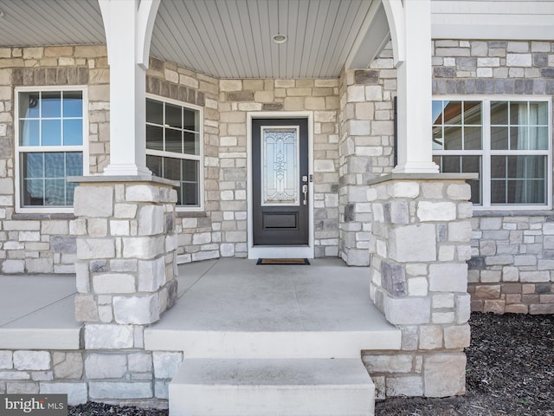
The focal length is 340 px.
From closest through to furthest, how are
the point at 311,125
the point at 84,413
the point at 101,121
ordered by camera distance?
the point at 84,413
the point at 101,121
the point at 311,125

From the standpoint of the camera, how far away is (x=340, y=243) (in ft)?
14.5

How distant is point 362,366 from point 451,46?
381 centimetres

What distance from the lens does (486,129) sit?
13.3 ft

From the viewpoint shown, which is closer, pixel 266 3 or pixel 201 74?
pixel 266 3

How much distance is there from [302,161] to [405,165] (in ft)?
7.72

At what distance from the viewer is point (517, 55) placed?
3.99 meters

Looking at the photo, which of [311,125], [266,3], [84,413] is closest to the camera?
[84,413]

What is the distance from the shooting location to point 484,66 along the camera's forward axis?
4008mm

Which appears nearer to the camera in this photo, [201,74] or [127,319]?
[127,319]

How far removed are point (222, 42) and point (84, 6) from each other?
1.26m

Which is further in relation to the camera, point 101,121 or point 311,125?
point 311,125

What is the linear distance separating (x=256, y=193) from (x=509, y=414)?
3.38m

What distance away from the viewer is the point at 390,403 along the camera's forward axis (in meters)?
2.14

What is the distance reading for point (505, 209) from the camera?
4.04 meters

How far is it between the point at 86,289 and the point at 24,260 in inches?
88.7

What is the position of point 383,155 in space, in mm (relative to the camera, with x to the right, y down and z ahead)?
(1245, -615, 3965)

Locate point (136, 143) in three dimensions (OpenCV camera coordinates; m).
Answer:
(-0.94, -0.43, 2.27)

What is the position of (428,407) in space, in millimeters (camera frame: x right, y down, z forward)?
(936, 1236, 2092)

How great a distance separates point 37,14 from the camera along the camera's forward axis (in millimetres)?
3119

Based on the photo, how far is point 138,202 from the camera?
2146 mm

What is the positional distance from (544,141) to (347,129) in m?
2.40

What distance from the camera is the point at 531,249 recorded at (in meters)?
3.99
